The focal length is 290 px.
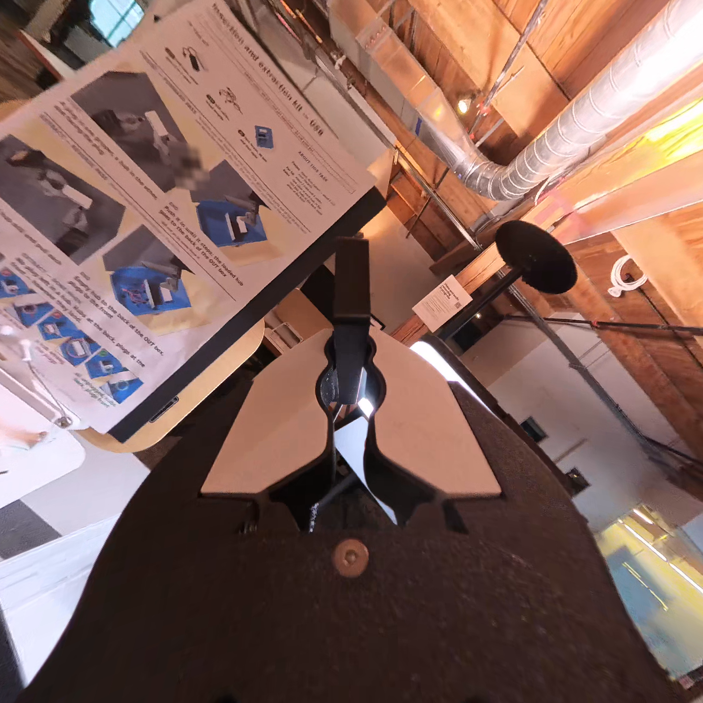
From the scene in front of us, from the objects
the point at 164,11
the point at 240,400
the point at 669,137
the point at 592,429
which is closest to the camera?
the point at 240,400

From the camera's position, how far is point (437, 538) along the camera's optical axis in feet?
0.171

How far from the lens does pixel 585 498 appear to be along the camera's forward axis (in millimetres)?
4695

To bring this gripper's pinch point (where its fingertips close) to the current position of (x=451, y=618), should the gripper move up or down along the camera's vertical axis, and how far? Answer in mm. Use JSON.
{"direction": "down", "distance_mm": 47}

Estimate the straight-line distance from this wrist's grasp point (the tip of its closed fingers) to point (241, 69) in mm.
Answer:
405

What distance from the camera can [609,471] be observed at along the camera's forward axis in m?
4.601

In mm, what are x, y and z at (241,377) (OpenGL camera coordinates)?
(-897, -210, -2397)

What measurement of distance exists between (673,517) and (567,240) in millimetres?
4725

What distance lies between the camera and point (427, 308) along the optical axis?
8.344 feet

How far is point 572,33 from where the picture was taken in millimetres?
1986

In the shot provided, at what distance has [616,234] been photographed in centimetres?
245.3

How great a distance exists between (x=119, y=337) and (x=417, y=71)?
333.2 centimetres

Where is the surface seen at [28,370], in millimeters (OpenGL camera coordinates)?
(-325, -19, -297)

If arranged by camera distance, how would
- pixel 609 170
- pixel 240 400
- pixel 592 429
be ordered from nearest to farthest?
pixel 240 400 → pixel 609 170 → pixel 592 429

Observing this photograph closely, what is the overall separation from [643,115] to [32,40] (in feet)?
10.245

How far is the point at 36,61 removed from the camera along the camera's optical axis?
403.0cm

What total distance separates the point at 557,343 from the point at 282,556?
5.127 meters

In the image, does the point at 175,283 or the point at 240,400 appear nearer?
the point at 240,400

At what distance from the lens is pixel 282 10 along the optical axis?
3483 mm

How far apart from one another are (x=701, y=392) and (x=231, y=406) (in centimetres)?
539.6

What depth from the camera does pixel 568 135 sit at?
162.5 cm

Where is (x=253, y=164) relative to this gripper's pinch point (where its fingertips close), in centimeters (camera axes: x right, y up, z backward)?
(-11.6, 21.4, -20.7)

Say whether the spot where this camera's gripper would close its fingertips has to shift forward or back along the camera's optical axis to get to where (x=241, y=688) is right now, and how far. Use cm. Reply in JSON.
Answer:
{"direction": "back", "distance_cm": 10.7}

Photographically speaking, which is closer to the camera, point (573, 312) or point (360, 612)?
point (360, 612)

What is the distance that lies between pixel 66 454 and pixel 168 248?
1.127ft

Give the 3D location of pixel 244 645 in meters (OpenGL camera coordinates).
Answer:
(-0.015, -0.040, -0.041)
